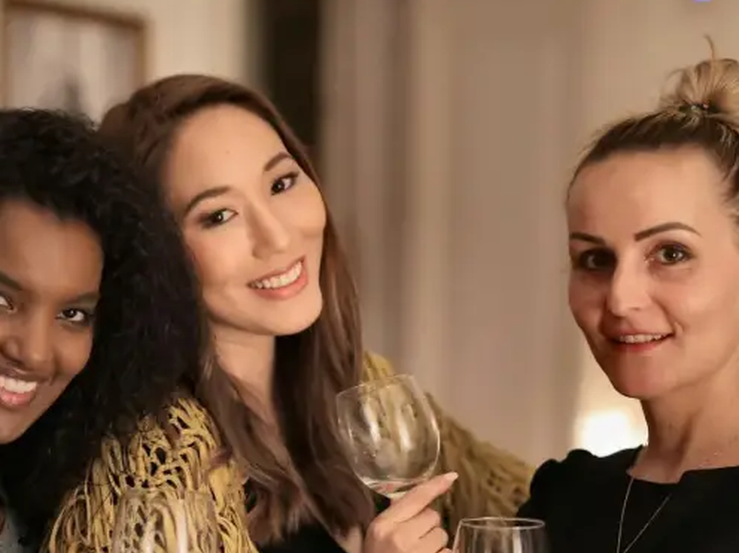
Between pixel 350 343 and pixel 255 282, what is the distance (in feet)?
0.77

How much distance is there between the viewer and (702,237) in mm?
1828

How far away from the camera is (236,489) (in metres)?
2.05

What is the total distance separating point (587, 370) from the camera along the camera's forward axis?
6153 mm

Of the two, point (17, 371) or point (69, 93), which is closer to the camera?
point (17, 371)

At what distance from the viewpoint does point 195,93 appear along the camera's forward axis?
2232mm

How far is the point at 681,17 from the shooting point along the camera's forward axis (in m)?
6.12

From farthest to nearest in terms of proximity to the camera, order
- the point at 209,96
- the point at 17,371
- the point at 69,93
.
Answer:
the point at 69,93 → the point at 209,96 → the point at 17,371

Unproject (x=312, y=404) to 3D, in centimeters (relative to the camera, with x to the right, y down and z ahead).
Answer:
(-8, 17, 232)

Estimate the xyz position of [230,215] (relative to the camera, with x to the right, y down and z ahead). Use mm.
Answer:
(-173, -76, 2200)

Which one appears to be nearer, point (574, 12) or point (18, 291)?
point (18, 291)

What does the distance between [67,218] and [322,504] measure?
2.02 feet

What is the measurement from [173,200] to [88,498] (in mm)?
450

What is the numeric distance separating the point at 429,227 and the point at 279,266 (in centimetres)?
441

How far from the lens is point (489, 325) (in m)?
6.47

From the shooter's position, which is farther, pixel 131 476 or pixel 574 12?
pixel 574 12

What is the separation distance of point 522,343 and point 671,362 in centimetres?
456

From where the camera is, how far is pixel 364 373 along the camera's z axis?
241 cm

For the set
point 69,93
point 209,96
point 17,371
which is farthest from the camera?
point 69,93

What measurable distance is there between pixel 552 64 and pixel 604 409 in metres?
1.23

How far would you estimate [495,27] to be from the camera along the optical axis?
254 inches

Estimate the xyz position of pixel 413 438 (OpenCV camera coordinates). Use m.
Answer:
(0.05, 0.18, 1.97)

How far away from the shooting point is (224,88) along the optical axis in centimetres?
226
